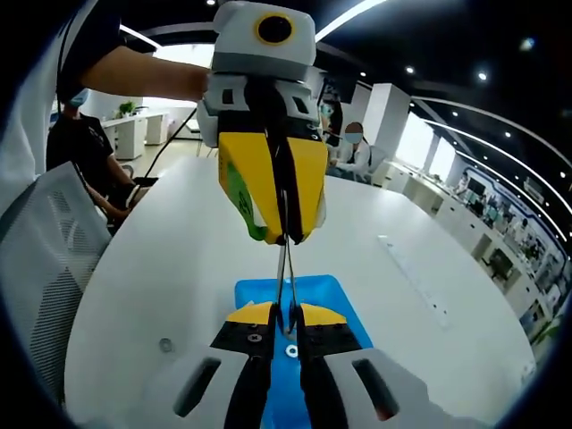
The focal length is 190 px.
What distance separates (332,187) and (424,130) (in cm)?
504.8

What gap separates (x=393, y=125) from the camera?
3343 mm

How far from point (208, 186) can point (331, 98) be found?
1735 millimetres

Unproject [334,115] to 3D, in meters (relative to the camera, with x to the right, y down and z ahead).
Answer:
(0.543, -1.205, 1.931)

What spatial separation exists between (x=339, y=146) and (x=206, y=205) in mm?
2294

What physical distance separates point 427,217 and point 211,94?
1015mm

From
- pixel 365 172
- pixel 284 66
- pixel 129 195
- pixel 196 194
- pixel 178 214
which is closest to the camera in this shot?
pixel 284 66

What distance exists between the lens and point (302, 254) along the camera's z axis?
333mm

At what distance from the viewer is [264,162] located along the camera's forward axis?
8.0 centimetres

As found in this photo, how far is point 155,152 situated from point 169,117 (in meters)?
1.171

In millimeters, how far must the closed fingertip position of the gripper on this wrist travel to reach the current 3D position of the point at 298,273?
165

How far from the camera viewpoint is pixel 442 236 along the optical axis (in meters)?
0.615

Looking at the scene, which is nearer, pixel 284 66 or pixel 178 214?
pixel 284 66

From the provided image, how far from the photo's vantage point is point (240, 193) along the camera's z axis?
0.081 metres

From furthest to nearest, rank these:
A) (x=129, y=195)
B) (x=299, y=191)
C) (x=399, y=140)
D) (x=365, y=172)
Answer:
1. (x=399, y=140)
2. (x=365, y=172)
3. (x=129, y=195)
4. (x=299, y=191)

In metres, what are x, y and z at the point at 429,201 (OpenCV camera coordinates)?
(2.265, -0.275, 2.408)

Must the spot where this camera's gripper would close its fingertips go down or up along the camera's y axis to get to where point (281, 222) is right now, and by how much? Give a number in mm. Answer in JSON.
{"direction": "up", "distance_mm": 60}

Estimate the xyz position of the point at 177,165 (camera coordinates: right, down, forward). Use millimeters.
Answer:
(-378, -181, 548)

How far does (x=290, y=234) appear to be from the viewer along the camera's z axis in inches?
3.18

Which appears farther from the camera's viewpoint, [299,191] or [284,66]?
[284,66]

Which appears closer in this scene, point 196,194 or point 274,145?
point 274,145

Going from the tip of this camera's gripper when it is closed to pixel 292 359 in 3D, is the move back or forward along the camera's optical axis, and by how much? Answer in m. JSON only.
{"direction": "forward", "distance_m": 0.038}

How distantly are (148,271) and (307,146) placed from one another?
0.263m

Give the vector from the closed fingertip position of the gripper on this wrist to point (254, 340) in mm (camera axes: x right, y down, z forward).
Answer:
(-19, -10, -58)

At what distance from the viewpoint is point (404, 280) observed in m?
0.326

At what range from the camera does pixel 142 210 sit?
1.020 feet

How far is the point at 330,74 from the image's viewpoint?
145.4 centimetres
